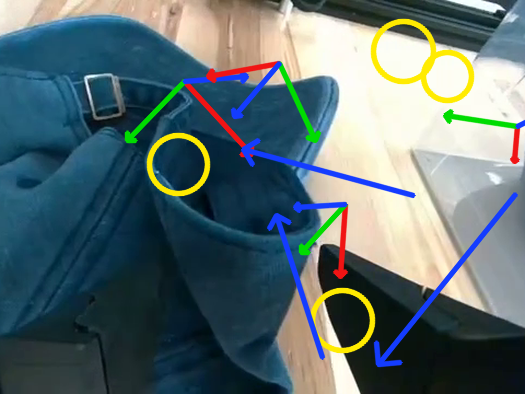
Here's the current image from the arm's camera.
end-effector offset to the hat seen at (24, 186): left: 8 centimeters, up: 1 centimeter and forward: 3 centimeters
